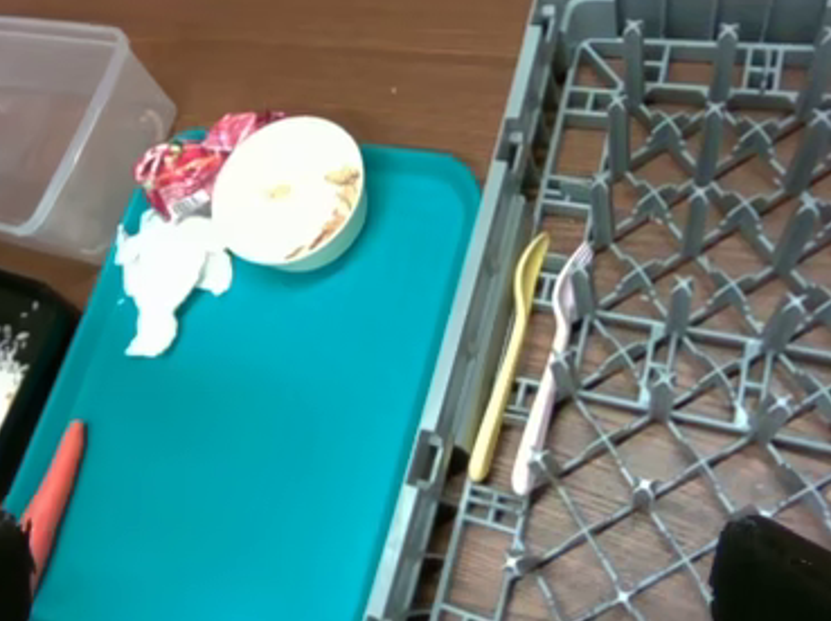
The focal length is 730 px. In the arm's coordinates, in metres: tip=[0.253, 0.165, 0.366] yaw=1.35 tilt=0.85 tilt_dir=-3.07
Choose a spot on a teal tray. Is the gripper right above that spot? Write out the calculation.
Teal tray: at (253, 426)
Where the gripper would land: (566, 566)
Gap right in the picture ≈ -0.209 m
Gap up in the picture ≈ 0.092 m
Picture right, in the arm's axes = (cos(yaw), sin(yaw)) = (cos(1.35), sin(1.35)) = (0.219, 0.976)
Picture up, in the arm's axes = (-sin(yaw), cos(yaw)) = (-0.976, 0.219)
Move = gap right · picture right + gap up · picture up = -0.209 · (0.219, 0.976) + 0.092 · (-0.976, 0.219) = (-0.136, -0.184) m
Goal = tip + move = (0.253, 0.165) + (-0.136, -0.184) = (0.117, -0.019) m
Length of the move = √((-0.136)² + (-0.184)²) = 0.229 m
Lined up (within 0.02 m)? 0.229 ≥ 0.02, so no
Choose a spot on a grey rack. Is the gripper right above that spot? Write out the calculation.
Grey rack: at (719, 66)
Where the gripper would land: (566, 566)
Gap right in the picture ≈ 0.118 m
Gap up in the picture ≈ 0.282 m
Picture right, in the arm's axes = (cos(yaw), sin(yaw)) = (cos(1.35), sin(1.35)) = (0.219, 0.976)
Picture up, in the arm's axes = (-sin(yaw), cos(yaw)) = (-0.976, 0.219)
Move = gap right · picture right + gap up · picture up = 0.118 · (0.219, 0.976) + 0.282 · (-0.976, 0.219) = (-0.249, 0.177) m
Goal = tip + move = (0.253, 0.165) + (-0.249, 0.177) = (0.004, 0.342) m
Length of the move = √((-0.249)² + 0.177²) = 0.305 m
Lined up (within 0.02 m)? 0.305 ≥ 0.02, so no
